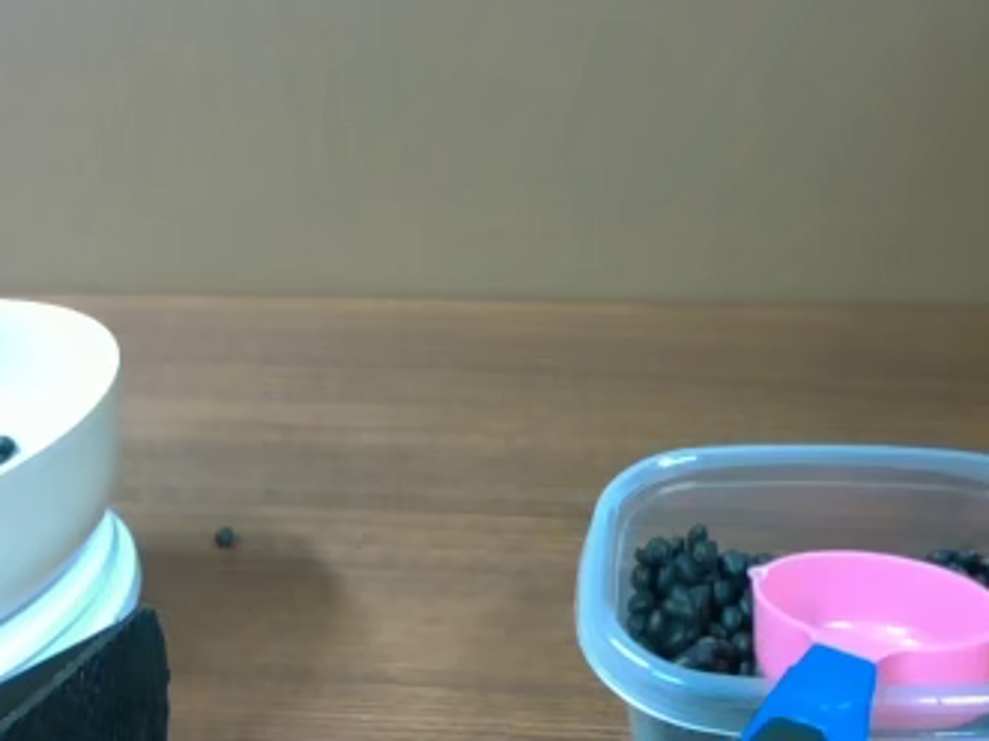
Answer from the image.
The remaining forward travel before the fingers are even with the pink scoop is 17.1 centimetres.
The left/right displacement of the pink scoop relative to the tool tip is 7.9 centimetres right.
